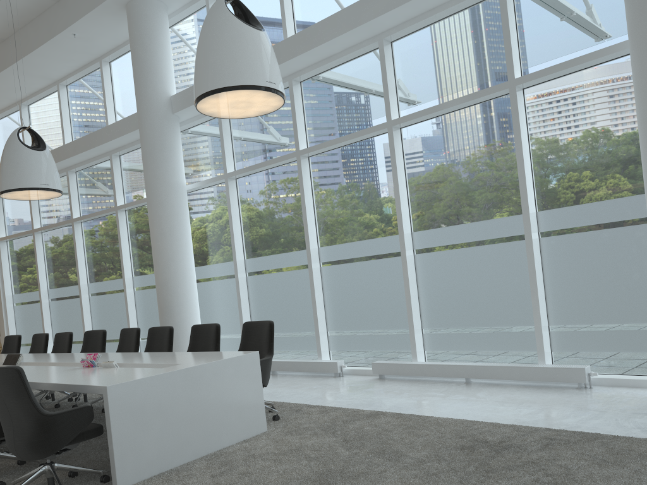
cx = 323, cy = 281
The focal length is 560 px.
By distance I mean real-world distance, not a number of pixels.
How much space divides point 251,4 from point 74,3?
10.8ft

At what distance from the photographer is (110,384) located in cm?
394

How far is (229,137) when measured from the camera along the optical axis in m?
9.10

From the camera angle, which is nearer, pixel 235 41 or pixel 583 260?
pixel 235 41

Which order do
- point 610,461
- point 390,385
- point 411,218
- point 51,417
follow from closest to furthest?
point 610,461 → point 51,417 → point 390,385 → point 411,218

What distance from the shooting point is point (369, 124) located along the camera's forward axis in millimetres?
7358

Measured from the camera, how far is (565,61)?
5.50 m

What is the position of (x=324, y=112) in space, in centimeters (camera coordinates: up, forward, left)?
(236, 785, -1)

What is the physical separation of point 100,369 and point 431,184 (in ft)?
13.9

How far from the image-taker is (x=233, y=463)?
4.20 meters

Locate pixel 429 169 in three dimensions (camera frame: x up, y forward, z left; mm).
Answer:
(1359, 6814, -1287)

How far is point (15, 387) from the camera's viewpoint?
3.64 metres

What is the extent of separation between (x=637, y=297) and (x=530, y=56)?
2.70 m

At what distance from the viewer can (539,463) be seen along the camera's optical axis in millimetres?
3543

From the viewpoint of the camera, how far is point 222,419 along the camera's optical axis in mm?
4675

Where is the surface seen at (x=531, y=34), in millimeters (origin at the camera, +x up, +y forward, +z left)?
(2589, 5873, -2176)

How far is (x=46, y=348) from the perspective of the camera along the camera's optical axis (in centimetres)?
851

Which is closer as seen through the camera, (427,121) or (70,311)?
(427,121)

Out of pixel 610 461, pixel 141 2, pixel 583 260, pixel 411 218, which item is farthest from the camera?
pixel 141 2

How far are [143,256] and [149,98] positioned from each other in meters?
3.12

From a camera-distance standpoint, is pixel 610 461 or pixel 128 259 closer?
pixel 610 461

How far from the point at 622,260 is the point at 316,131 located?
4.37m

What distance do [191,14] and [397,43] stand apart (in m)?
4.35
